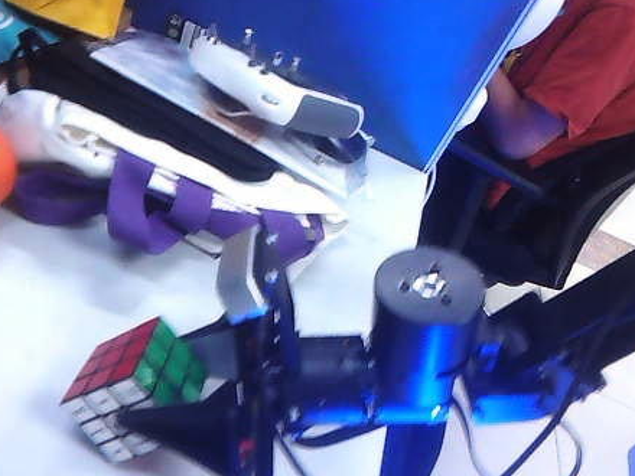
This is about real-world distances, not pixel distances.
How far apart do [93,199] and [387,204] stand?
354mm

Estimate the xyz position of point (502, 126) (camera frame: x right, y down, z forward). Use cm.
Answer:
(33.3, -20.2, 119.6)

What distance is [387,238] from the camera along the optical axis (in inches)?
28.52

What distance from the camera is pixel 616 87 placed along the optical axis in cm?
113.4

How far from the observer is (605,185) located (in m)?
1.331

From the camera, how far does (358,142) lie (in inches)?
30.78

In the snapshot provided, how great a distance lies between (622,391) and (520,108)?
109.8 cm

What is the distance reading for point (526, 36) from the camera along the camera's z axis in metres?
0.892

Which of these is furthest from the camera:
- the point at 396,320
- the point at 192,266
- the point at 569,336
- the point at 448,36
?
the point at 448,36

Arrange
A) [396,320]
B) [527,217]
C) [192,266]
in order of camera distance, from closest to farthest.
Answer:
1. [396,320]
2. [192,266]
3. [527,217]

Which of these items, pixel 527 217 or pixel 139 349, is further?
pixel 527 217

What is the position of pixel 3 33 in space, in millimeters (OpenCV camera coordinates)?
(-294, -192, 606)

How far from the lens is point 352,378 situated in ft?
1.305

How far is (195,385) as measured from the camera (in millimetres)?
431

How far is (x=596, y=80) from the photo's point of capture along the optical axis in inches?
44.17

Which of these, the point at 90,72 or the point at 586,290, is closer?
the point at 586,290

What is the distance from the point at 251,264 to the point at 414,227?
42.4 cm

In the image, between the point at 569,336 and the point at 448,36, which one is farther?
the point at 448,36

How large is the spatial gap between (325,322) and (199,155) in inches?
7.65

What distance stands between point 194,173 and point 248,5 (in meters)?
0.300

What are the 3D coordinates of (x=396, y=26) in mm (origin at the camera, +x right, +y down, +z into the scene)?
(90, -242, 754)

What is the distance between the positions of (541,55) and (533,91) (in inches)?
2.88

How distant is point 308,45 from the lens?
786mm
